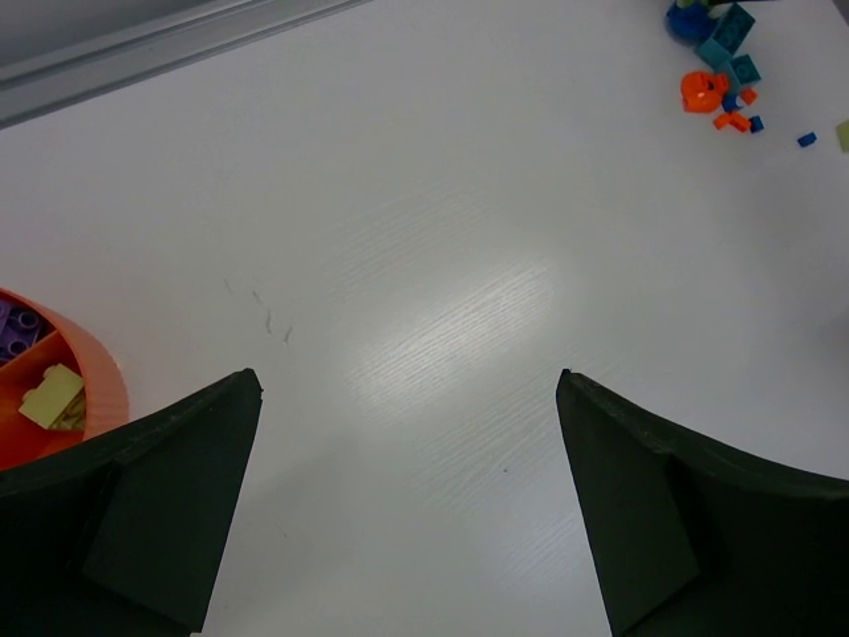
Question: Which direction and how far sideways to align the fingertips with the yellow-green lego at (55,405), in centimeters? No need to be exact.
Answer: left 20 centimeters

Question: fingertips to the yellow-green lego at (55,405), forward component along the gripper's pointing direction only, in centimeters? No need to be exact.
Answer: roughly 7 centimeters

